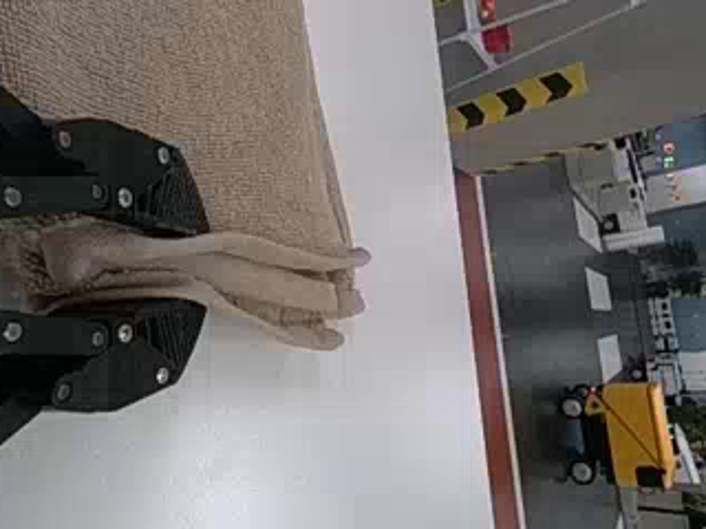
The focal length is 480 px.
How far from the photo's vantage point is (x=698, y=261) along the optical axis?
1130.2 cm

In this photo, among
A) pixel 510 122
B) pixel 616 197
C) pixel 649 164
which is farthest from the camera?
pixel 649 164

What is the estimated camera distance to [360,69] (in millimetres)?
362

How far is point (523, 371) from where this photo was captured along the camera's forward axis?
339.2cm

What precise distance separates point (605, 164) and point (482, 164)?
453.3cm

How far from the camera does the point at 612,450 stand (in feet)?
11.546

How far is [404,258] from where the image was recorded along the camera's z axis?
373mm

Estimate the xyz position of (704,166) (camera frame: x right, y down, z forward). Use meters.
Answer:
(8.345, -2.332, 10.929)

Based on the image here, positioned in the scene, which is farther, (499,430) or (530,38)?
(499,430)

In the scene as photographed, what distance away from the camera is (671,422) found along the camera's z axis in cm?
742.8

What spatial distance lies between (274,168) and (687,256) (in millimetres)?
13886

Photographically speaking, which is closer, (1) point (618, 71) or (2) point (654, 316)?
(1) point (618, 71)

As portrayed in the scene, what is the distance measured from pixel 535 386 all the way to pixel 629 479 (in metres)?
0.944

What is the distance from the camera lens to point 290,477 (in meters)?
0.244

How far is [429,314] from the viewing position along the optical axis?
39.0 centimetres

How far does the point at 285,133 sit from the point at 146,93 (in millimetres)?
79

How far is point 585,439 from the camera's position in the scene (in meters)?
3.772

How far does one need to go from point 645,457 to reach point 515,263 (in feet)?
5.539

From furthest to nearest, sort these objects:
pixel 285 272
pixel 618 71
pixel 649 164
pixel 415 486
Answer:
pixel 649 164, pixel 618 71, pixel 415 486, pixel 285 272

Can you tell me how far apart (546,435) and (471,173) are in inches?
83.57

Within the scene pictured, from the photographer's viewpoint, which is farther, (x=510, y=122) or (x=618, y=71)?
(x=510, y=122)

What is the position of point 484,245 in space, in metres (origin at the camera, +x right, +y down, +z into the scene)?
(0.869, -0.125, 3.134)

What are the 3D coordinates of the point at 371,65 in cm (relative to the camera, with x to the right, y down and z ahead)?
(1.5, -15.9, 37.9)
